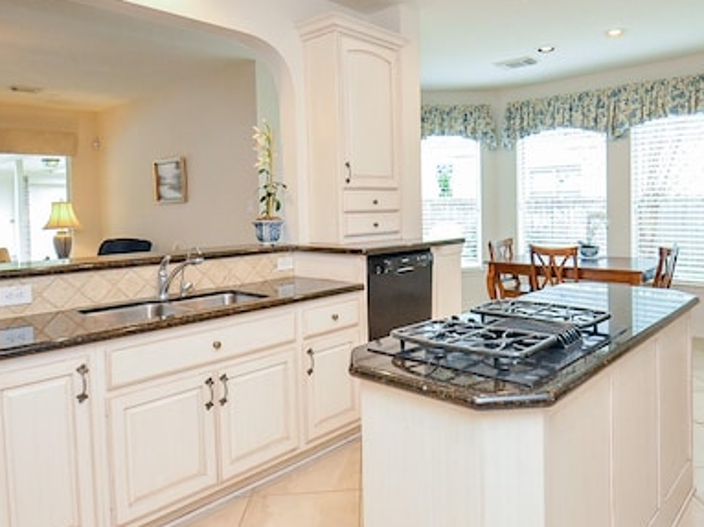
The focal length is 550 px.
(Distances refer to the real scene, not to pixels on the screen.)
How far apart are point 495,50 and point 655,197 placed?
215 cm

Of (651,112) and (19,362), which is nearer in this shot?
(19,362)

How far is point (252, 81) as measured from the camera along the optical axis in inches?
196

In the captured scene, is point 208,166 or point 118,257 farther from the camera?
point 208,166

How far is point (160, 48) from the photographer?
4684 millimetres

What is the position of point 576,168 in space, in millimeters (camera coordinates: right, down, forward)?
(2427, -1033, 5661)

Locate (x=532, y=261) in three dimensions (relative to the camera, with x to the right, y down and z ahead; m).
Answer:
(1.48, -0.02, 4.36)

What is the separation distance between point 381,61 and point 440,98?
310cm

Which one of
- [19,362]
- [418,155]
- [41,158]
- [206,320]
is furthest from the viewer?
[41,158]

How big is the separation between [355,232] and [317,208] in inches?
11.4

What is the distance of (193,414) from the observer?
2411 mm

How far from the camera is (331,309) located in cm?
294

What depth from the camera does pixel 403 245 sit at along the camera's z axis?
10.9ft

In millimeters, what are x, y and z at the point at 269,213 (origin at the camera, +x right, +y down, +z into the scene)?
(-498, -316, 3507)

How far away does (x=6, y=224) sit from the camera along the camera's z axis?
7.62 metres

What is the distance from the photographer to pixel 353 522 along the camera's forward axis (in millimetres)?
2384

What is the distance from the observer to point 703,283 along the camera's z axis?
4.88 metres

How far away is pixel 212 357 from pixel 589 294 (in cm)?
166

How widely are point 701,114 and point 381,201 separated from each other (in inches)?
131

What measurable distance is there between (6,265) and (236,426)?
1.27 meters

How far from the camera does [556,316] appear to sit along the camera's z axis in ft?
5.89

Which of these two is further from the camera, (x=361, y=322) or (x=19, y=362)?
(x=361, y=322)

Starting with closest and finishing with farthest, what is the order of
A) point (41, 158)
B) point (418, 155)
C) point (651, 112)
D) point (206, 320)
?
point (206, 320), point (418, 155), point (651, 112), point (41, 158)
